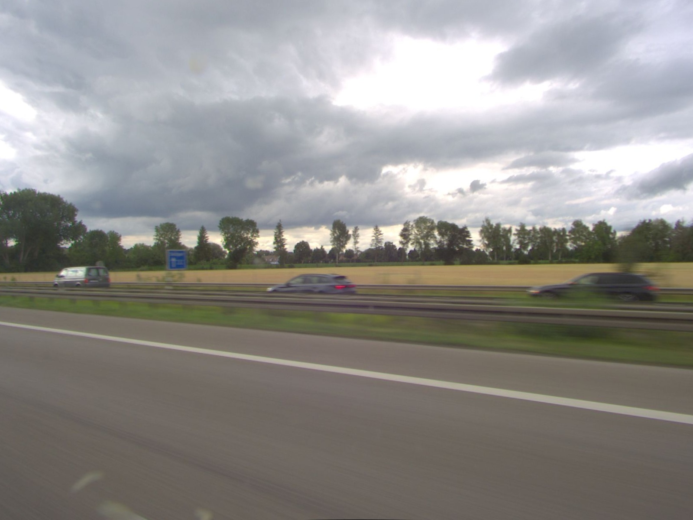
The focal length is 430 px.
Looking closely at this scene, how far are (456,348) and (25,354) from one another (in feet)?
26.9

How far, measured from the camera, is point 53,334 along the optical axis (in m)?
10.8

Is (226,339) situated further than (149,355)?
Yes

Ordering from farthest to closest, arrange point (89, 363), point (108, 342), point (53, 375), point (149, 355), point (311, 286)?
1. point (311, 286)
2. point (108, 342)
3. point (149, 355)
4. point (89, 363)
5. point (53, 375)

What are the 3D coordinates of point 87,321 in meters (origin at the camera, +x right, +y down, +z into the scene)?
(-8.04, 1.85, 13.40)

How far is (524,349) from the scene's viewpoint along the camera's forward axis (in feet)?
25.9

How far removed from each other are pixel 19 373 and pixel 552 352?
879 centimetres

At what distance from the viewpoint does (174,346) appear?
878cm

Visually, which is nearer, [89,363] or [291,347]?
[89,363]

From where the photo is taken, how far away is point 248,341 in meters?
9.31

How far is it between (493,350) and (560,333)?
3.90 m

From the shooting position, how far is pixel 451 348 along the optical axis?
8.38 metres

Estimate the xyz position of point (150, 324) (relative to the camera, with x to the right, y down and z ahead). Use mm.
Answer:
(-5773, 1827, 12685)

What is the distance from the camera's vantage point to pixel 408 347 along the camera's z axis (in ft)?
27.6

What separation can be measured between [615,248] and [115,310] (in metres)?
24.7

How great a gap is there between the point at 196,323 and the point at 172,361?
5.72 m

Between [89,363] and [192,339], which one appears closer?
[89,363]

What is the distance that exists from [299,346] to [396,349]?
200 centimetres

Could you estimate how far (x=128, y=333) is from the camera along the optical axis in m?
10.8

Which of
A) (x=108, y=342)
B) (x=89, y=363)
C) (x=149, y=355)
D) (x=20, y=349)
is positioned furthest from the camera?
(x=108, y=342)

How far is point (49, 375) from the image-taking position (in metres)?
6.36

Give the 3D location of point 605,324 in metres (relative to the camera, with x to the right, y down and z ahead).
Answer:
(4.70, 1.12, 7.57)

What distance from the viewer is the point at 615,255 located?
913 inches
